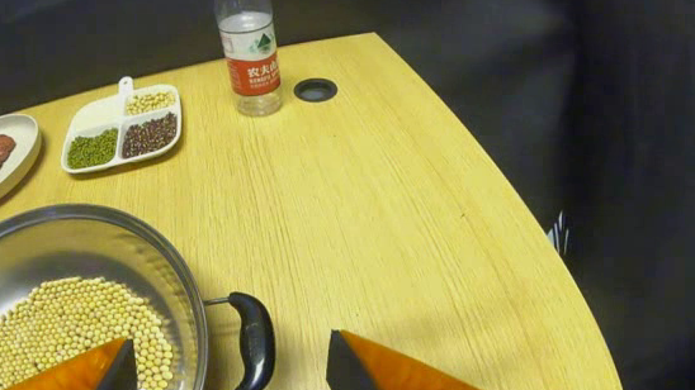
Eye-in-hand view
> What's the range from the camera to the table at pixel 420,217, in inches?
14.4 in
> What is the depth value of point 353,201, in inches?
15.0 in
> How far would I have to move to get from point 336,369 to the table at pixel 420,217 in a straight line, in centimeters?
24.0 cm
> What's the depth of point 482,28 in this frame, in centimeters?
61.2 cm
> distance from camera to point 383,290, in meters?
0.315 m
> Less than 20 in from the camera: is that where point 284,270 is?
Yep
